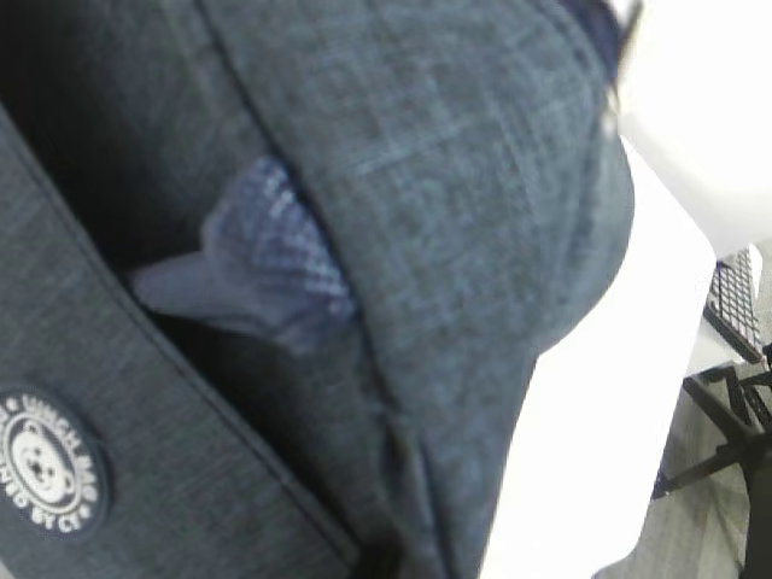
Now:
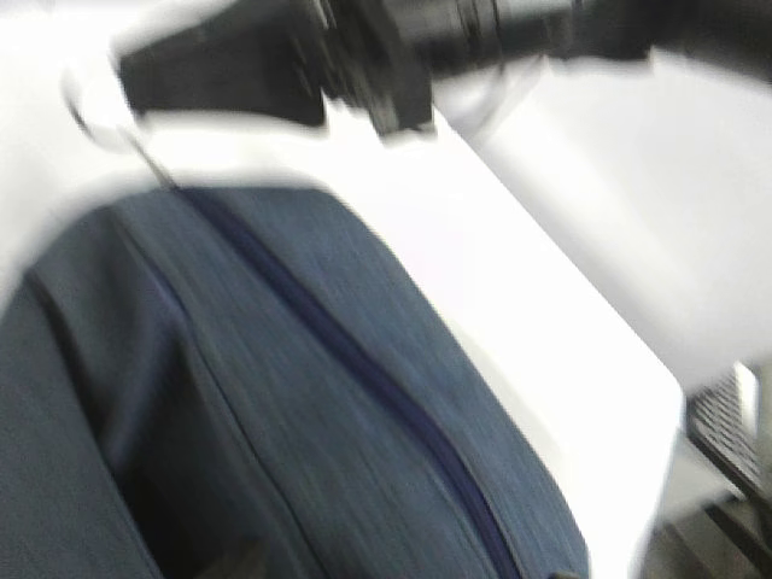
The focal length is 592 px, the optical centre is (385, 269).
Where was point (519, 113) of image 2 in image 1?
out of view
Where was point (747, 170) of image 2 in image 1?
out of view
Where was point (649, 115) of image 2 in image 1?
out of view
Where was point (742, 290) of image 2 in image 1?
out of view
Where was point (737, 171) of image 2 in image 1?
out of view
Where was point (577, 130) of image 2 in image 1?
out of view
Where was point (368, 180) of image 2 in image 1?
out of view
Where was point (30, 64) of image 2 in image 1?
out of view
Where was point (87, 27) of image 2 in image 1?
out of view
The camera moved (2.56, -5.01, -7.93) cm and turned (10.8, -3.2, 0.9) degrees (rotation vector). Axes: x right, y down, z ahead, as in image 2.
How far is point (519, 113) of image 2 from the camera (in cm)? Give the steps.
Match in image 1: out of view, so can't triangulate
Depth ≈ 69.3 cm
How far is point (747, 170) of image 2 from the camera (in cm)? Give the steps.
Match in image 1: out of view, so can't triangulate
Depth ≈ 59.6 cm
